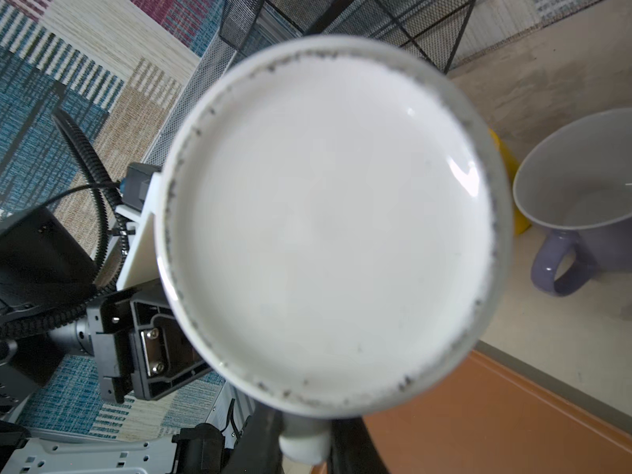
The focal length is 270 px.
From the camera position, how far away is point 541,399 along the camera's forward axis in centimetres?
22.2

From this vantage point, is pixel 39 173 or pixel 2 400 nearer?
pixel 2 400

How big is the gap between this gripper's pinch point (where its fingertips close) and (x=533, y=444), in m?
0.233

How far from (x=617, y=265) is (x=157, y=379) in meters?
0.332

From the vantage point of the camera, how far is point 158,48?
0.567 metres

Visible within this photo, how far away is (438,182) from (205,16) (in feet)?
2.526

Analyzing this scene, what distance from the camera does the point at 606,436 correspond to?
18.9 cm

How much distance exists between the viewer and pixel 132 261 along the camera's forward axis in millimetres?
181

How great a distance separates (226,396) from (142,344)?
24.27 inches

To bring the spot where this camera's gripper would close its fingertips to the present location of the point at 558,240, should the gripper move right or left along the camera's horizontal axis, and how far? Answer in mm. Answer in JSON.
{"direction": "right", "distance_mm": 175}

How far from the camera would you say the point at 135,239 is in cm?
18.1

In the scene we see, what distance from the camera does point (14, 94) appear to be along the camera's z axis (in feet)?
1.557

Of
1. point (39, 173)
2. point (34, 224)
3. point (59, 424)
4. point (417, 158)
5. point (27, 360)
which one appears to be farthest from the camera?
point (59, 424)

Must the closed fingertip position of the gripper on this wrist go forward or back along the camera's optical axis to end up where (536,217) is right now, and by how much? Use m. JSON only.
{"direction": "forward", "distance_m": 0.118}

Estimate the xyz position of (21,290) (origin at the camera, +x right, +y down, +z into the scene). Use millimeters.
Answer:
(-205, 35, 177)

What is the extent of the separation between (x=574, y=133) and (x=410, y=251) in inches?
9.83

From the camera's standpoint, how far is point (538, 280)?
20.4 centimetres

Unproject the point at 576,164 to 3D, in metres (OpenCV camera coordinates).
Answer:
(0.220, -0.057, 0.234)

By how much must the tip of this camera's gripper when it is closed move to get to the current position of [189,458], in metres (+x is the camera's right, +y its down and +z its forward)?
(-0.178, 0.248, 0.284)

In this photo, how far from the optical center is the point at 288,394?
0.062 metres

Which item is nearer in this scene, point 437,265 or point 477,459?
point 437,265

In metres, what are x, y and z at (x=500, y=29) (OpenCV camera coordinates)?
(0.291, -0.308, 0.430)

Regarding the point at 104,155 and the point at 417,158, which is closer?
the point at 417,158

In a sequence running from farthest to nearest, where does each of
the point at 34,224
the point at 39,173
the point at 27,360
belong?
the point at 39,173
the point at 27,360
the point at 34,224

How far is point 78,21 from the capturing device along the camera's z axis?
0.501 meters

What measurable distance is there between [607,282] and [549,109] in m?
0.204
